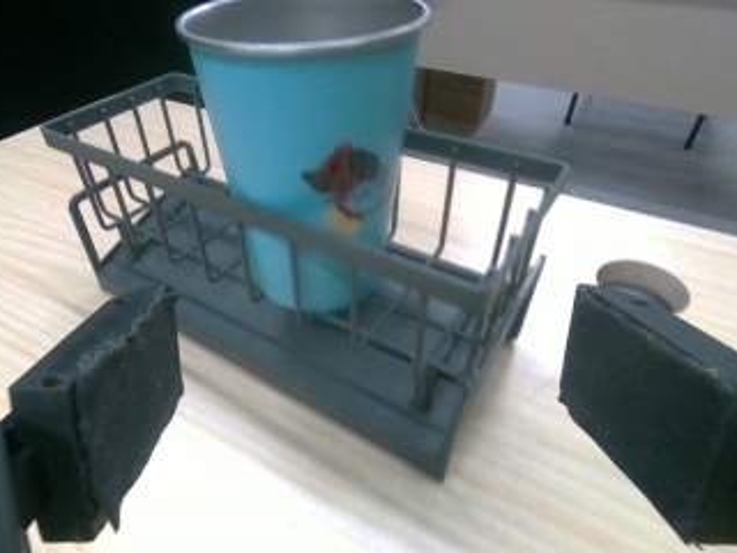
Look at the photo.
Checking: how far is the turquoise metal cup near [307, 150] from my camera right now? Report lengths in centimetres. 16.1 centimetres
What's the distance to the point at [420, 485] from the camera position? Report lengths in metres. 0.212 metres
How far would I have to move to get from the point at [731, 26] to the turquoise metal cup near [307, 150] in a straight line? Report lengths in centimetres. 148.5 centimetres
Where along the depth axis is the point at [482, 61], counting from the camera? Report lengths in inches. 61.0 inches
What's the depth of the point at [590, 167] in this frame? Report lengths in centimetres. 186.3 centimetres
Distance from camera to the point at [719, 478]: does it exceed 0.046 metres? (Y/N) Y
